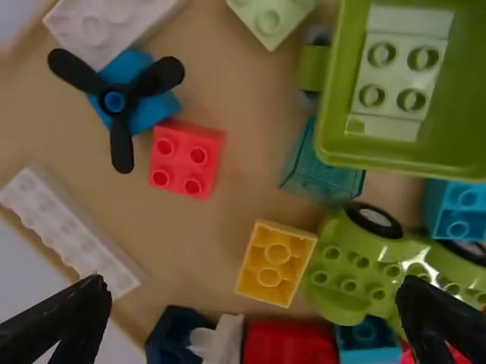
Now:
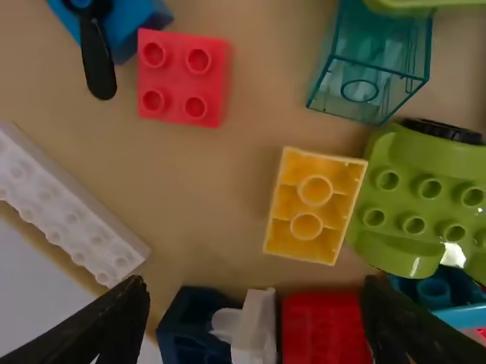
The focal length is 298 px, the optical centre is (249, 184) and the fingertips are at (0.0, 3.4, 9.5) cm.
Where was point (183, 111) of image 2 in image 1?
[183, 187]
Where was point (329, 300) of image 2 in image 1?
[285, 330]
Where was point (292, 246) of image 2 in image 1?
[257, 289]
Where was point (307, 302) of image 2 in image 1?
[268, 329]
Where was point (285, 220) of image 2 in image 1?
[253, 270]
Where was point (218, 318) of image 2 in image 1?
[195, 335]
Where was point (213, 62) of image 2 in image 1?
[208, 157]
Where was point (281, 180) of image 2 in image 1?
[252, 243]
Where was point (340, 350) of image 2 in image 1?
out of view
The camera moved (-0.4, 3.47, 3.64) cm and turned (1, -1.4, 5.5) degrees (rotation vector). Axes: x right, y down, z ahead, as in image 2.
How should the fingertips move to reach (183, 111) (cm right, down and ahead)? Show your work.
Match in image 1: (183, 187)
Lens distortion: small
Without the rotation = (183, 187) rotated by (-1, 1.4, -5.5) degrees = (191, 198)
Disparity in y = 198 - 111 = 87 px
Pixels from centre = 198 - 184 = 14 px
Depth = (focal length * move down - pixels from centre * move ahead) / disparity = (298 * 3.47 - 14 * 3.64) / 87 = (1034.06 - 50.96) / 87 = 983.1 / 87 = 11.3 cm
Right of the camera = (x - centre x) * depth / focal length = (183 - 249) * 11.3 / 298 = -2.5 cm
Down from the camera = (y - centre y) * depth / focal length = (111 - 184) * 11.3 / 298 = -2.8 cm
Offset = (right, down, depth) - fingertips = (-2.5, -2.8, 11.3) - (0.0, 3.4, 9.5) = (-2.5, -6.2, 1.8) cm
Is that point where the fingertips would close? no
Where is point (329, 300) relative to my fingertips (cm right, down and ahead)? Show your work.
Match in image 1: (285, 330)
Lens distortion: small
Without the rotation = (285, 330) rotated by (-1, 1.4, -5.5) degrees = (307, 333)
Disparity in y = 333 - 300 = 33 px
Pixels from centre = 333 - 184 = 149 px
Depth = (focal length * move down - pixels from centre * move ahead) / disparity = (298 * 3.47 - 149 * 3.64) / 33 = (1034.06 - 542.36) / 33 = 491.7 / 33 = 14.9 cm
Right of the camera = (x - centre x) * depth / focal length = (329 - 249) * 14.9 / 298 = 4.0 cm
Down from the camera = (y - centre y) * depth / focal length = (300 - 184) * 14.9 / 298 = 5.8 cm
Offset = (right, down, depth) - fingertips = (4.0, 5.8, 14.9) - (0.0, 3.4, 9.5) = (4.0, 2.4, 5.4) cm
Is that point where the fingertips would close? no
